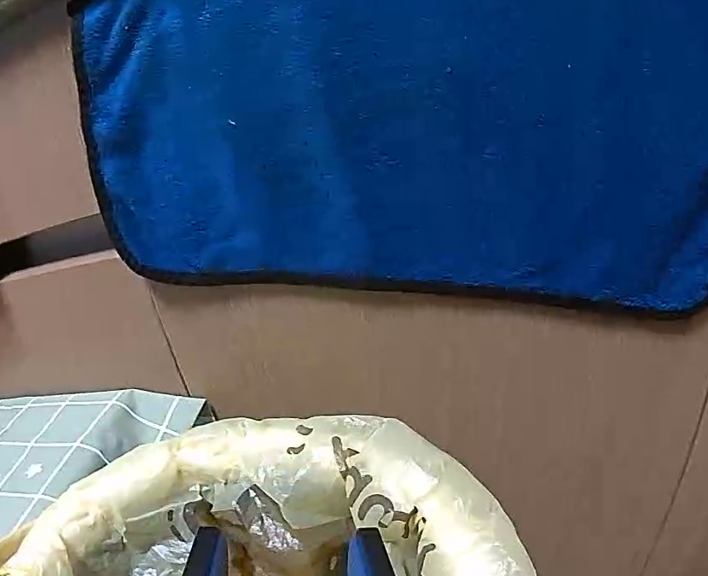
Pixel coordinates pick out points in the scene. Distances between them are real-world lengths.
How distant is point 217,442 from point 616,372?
0.779ft

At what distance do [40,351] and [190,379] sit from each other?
137 millimetres

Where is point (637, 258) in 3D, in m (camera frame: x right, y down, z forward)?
(0.153, -0.024, 0.256)

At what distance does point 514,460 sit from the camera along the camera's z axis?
0.331 m

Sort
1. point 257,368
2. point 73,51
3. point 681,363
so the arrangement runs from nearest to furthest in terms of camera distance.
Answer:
point 73,51, point 681,363, point 257,368

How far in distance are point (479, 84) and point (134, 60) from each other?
0.583 ft

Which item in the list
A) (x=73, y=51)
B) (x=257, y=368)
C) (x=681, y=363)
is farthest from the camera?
(x=257, y=368)

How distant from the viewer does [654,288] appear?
261 millimetres

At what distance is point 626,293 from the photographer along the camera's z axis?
0.874 ft

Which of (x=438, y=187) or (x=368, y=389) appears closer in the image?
(x=438, y=187)

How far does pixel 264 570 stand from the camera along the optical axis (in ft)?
0.782

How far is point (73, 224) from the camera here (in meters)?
0.318

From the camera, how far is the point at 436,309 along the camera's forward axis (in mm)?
299

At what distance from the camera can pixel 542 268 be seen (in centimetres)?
27.1

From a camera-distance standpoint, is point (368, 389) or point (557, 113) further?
point (368, 389)

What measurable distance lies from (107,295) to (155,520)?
168 mm

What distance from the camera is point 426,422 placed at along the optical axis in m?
0.331

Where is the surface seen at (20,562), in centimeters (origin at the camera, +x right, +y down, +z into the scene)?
(-15.4, 12.1, 18.2)

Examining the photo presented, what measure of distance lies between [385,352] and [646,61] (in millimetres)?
226

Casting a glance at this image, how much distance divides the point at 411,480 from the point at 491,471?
146mm

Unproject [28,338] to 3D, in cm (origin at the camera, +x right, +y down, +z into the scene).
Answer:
(-25.7, 2.9, 36.0)

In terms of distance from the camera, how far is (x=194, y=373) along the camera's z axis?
0.348m
